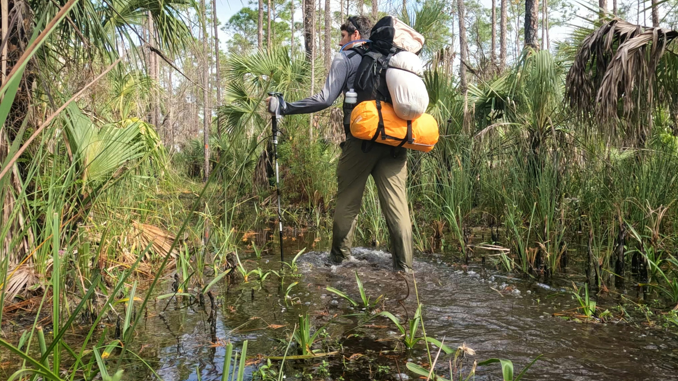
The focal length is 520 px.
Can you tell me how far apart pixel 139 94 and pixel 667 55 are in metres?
7.14

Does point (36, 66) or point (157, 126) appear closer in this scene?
point (36, 66)

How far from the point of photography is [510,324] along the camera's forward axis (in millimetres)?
3104

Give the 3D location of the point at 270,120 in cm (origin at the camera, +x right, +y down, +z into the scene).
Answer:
(-111, -115, 858)

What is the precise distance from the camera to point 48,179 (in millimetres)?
3543

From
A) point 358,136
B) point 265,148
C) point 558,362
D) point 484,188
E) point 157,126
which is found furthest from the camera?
point 157,126

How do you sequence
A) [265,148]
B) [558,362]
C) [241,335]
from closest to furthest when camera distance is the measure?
[558,362], [241,335], [265,148]

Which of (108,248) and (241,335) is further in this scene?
(108,248)

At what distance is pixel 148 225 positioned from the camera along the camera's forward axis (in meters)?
4.85

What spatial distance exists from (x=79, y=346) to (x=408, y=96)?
2847 mm

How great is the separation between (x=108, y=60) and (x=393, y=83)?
2175 millimetres

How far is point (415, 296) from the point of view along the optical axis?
4.01 m

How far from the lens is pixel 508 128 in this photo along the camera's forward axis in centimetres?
692

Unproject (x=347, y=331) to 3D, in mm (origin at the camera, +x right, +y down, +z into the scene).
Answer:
(55, 835, 3051)

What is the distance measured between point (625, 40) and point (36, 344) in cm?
455

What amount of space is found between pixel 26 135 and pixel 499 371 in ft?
10.7

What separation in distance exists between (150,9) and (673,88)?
497 centimetres

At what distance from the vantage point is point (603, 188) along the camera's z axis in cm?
453

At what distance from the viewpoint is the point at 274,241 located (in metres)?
6.67

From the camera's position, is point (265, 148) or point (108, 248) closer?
point (108, 248)

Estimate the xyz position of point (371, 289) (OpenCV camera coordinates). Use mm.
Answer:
(265, 794, 4123)

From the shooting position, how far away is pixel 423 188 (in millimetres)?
6500

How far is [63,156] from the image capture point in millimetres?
3900
